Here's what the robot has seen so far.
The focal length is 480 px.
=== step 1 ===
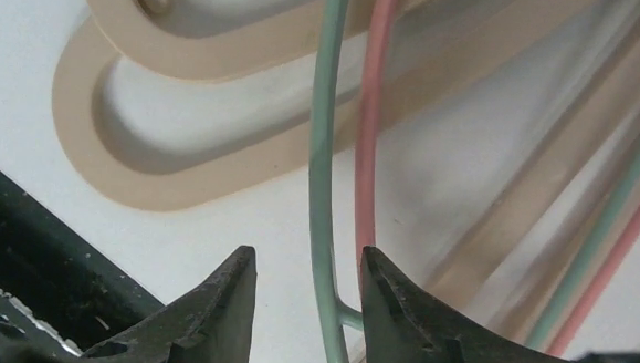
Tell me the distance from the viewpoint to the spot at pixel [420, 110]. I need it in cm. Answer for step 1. roughly 17.9 cm
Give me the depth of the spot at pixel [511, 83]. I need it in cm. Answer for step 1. roughly 17.8 cm
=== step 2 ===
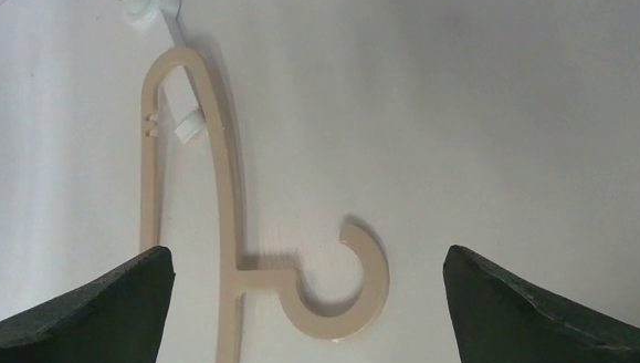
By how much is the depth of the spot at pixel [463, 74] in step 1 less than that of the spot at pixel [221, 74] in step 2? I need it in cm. 25.5 cm
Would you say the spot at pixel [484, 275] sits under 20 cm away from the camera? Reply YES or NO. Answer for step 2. YES
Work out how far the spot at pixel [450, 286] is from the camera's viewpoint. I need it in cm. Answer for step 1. roughly 19.1 cm
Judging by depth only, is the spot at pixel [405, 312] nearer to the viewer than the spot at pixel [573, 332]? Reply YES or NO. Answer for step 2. NO
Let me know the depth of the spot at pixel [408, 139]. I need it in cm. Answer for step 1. roughly 18.3 cm
